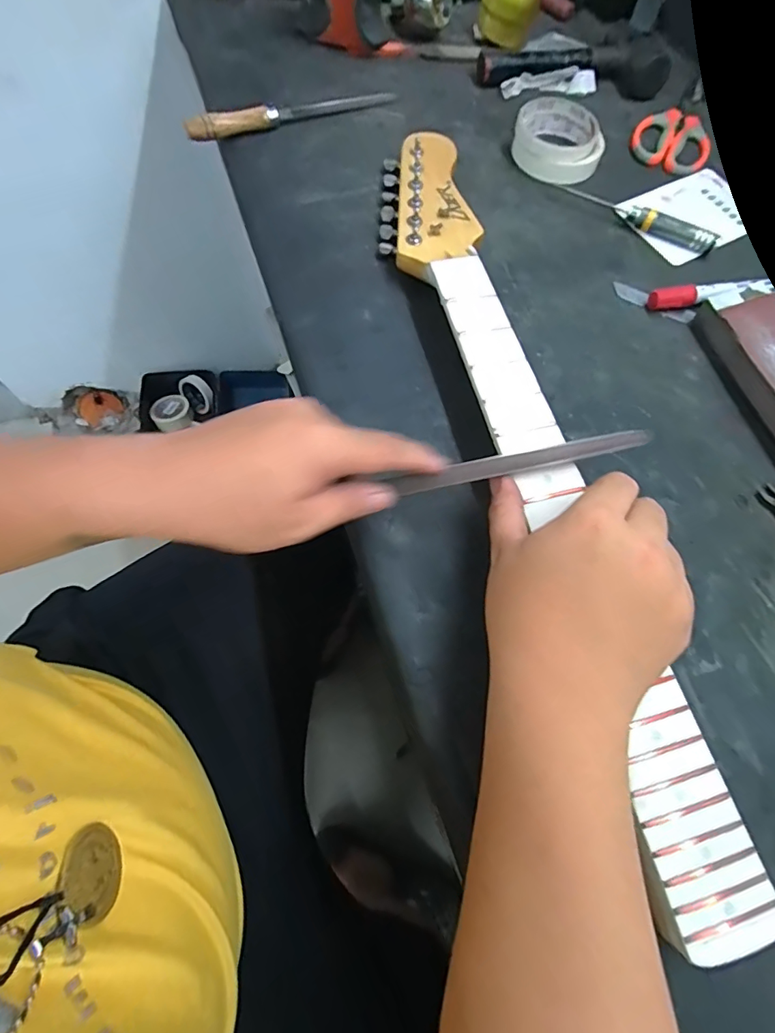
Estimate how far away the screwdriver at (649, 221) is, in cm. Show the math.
Opposite edges: (560, 186), (714, 248)
Real size across the view ~ 16.4 cm
Size in the image = sqrt((714 - 560)**2 + (248 - 186)**2) = 166 px
Focal length ~ 450 px
Distance = focal length * real size / size in the image = 450 * 16.4 / 166 = 44.5 cm
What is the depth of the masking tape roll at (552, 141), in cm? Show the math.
Opposite edges: (511, 141), (605, 141)
Real size across the view ~ 9.8 cm
Size in the image = 605 - 511 = 94 px
Distance = focal length * real size / size in the image = 450 * 9.8 / 94 = 46.9 cm
